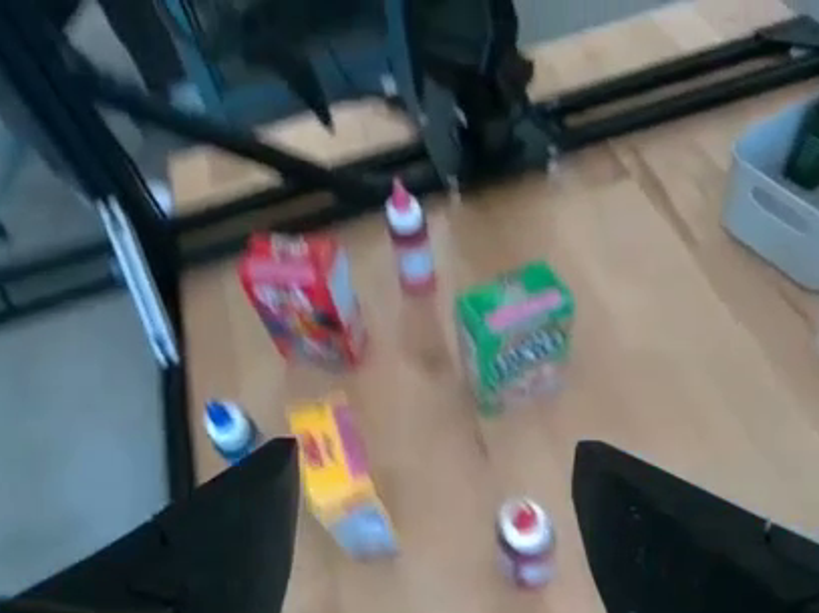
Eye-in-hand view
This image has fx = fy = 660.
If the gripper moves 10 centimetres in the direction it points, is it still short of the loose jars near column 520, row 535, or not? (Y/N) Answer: Y.
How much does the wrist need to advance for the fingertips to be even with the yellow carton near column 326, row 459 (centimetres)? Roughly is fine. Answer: Looks like 26 centimetres.
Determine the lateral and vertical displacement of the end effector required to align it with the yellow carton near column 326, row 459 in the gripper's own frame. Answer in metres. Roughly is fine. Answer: Go 0.04 metres left and 0.14 metres down.
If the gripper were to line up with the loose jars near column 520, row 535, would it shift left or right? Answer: Right!
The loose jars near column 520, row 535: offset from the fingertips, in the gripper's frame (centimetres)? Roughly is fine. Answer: Move the gripper 7 centimetres right, 18 centimetres down and 23 centimetres forward.
